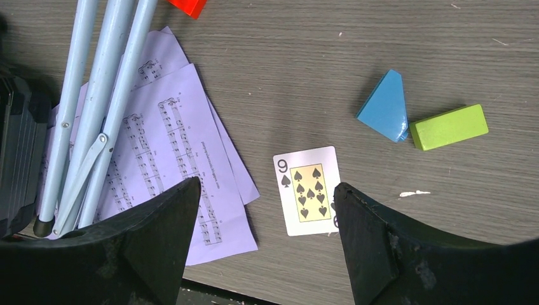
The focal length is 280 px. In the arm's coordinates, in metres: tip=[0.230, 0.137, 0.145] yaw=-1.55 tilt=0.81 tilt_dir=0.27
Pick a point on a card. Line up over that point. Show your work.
Card: at (306, 168)
Where the gripper would land: (301, 156)
Error right in the image ≈ 0.005 m
Error up in the image ≈ -0.012 m
Image right, in the arm's axes = (cos(yaw), sin(yaw)) = (cos(-1.55), sin(-1.55)) = (0.021, -1.000)
Image up, in the arm's axes = (-sin(yaw), cos(yaw)) = (1.000, 0.021)
Move = error right × image right + error up × image up = 0.005 × (0.021, -1.000) + (-0.012) × (1.000, 0.021) = (-0.012, -0.005) m
New position = tip + move = (0.230, 0.137) + (-0.012, -0.005) = (0.218, 0.132) m
Distance to move = √((-0.012)² + (-0.005)²) = 0.013 m
Lined up to begin with (within 0.02 m)? 0.013 < 0.02, so yes
